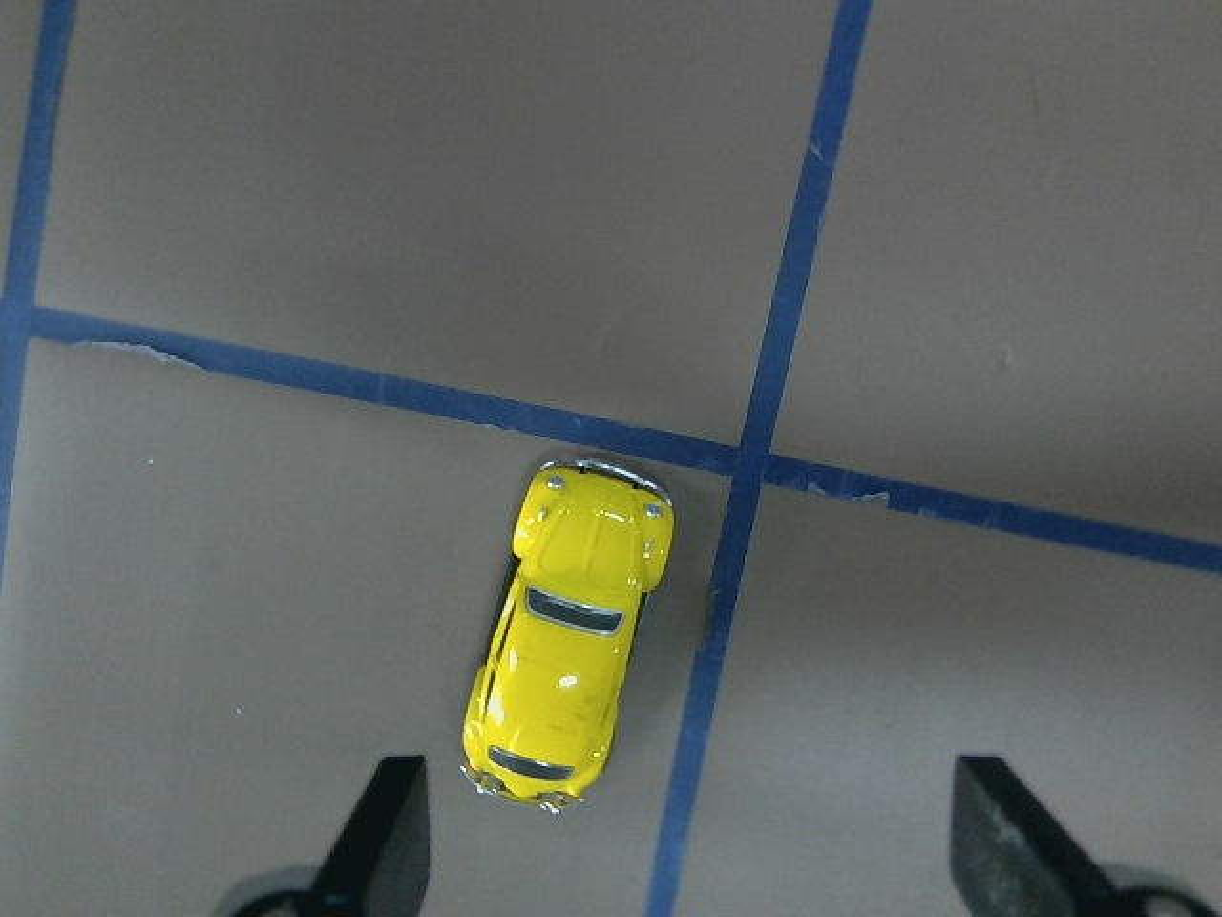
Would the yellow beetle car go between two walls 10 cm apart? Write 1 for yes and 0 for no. 1
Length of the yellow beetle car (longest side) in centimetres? Somewhere around 10.5 cm.
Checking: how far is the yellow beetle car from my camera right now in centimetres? I'd estimate 25.4 cm.
